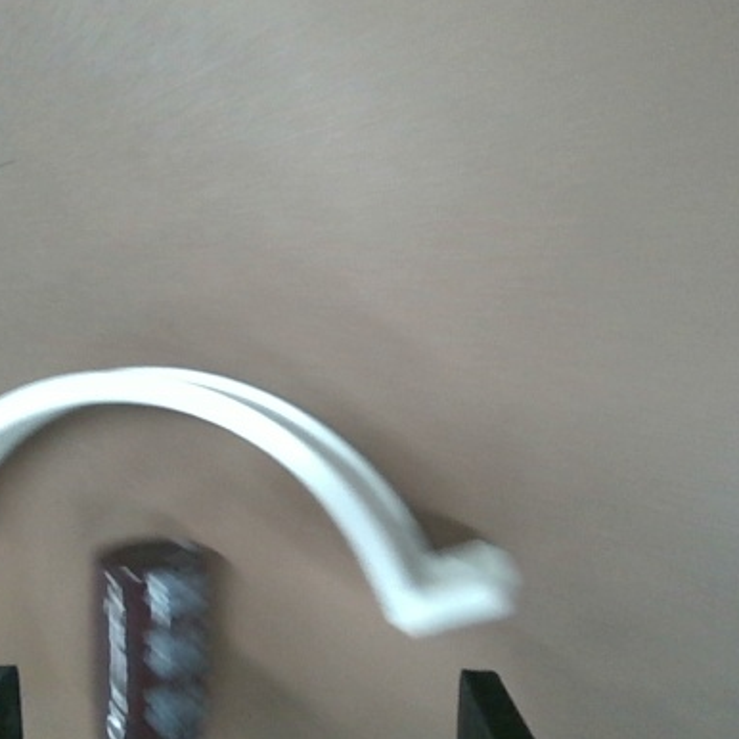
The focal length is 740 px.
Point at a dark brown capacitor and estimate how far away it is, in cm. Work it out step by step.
Pixel: (154, 582)
Endpoints: (96, 664), (207, 664)
Size in the image = 207 - 96 = 111 px
True size ≈ 3.2 cm
Distance = focal length * true size / size in the image = 740 * 3.2 / 111 = 21.3 cm
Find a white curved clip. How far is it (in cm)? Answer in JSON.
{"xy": [429, 592], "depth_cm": 18.0}
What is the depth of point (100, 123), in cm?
20.1
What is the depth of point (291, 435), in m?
0.189
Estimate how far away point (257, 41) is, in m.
0.187
